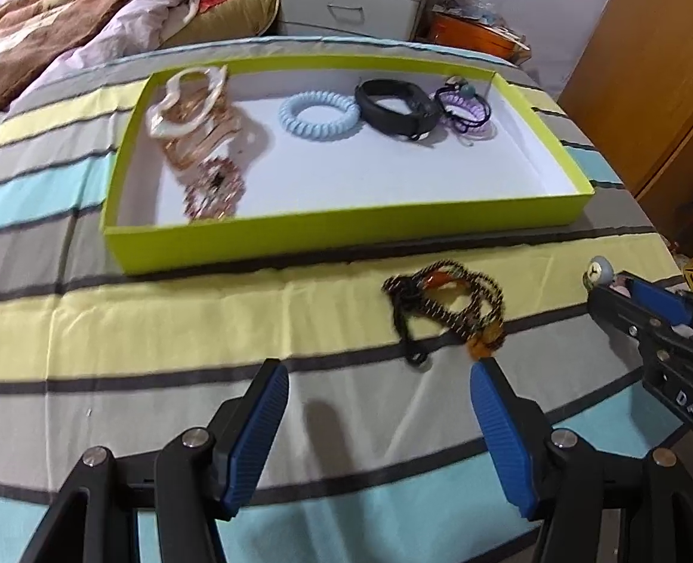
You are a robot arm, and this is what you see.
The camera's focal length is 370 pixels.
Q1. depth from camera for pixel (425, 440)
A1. About 0.140m

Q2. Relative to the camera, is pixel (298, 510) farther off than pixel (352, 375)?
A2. No

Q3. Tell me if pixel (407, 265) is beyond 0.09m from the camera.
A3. Yes

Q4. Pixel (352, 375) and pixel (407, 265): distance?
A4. About 0.064m

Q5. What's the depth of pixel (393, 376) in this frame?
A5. About 0.153m

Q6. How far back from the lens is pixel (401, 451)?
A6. About 0.136m

